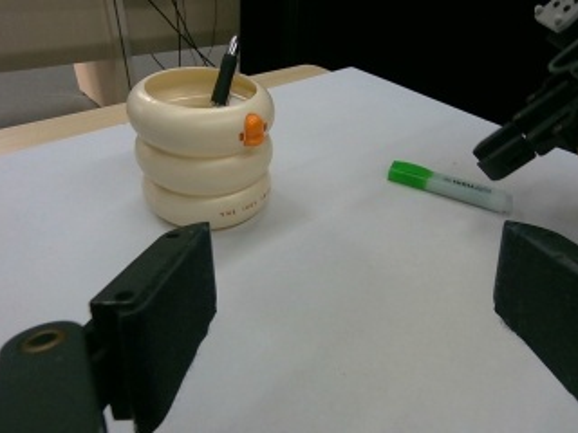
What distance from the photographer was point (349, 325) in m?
0.249

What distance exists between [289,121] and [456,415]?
0.369 metres

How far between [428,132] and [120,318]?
486mm

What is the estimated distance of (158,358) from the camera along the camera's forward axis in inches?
2.87

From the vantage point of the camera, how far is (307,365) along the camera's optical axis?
22.6 centimetres

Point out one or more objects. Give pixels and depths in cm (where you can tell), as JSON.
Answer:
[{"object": "cream ring-stacked holder", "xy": [199, 154]}, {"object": "black pen", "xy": [226, 73], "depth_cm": 29.2}, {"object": "green cap", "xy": [410, 175], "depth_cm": 37.4}]

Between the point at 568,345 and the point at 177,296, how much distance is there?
0.078 m

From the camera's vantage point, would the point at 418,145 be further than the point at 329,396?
Yes

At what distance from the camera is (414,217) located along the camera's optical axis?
1.133ft

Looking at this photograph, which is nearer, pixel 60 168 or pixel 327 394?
pixel 327 394

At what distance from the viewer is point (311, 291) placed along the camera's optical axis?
0.887 feet

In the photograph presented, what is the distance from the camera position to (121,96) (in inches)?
68.92

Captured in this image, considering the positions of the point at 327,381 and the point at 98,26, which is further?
the point at 98,26

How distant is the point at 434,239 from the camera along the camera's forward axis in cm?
32.3

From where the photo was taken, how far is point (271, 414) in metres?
0.203

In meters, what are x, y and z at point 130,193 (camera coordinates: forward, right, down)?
(0.346, -0.133, -0.019)

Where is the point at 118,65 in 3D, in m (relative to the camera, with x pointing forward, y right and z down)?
(1.651, -0.687, -0.612)

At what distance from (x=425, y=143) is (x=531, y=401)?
0.319 metres
